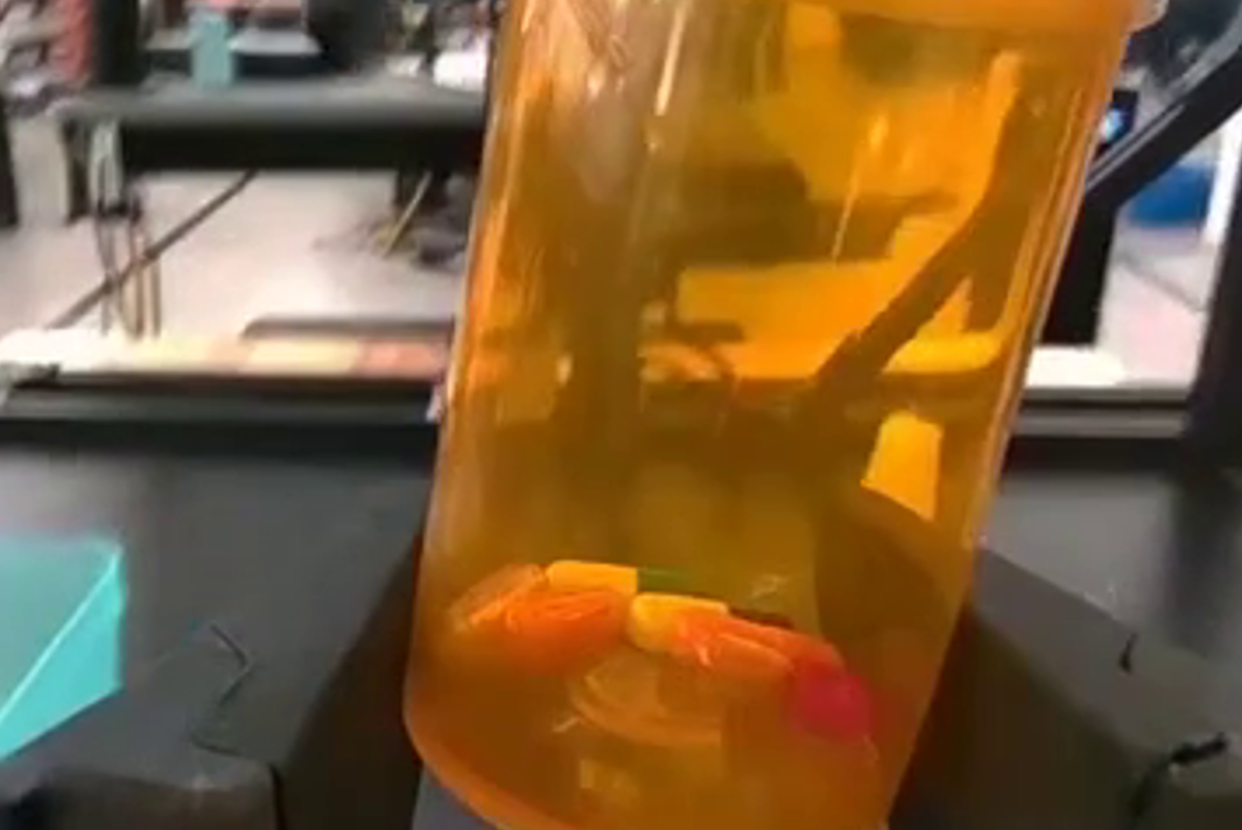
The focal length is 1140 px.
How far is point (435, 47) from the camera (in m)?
1.051
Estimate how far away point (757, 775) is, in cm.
7.2
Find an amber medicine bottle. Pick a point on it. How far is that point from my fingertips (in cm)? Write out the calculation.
Where the fingertips would meet: pixel (639, 534), depth ≈ 11.0 cm
Amber medicine bottle: pixel (767, 295), depth ≈ 6.8 cm
Forward = object depth − fingertip depth = 6.8 − 11.0 = -4.2 cm
Right of the fingertips ≈ 0.4 cm
Down from the fingertips ≈ -2.1 cm
Total distance = √(forward² + right² + down²) = √((-4.2)² + 0.4² + (-2.1)²) = 4.7 cm
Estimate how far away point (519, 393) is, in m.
0.075
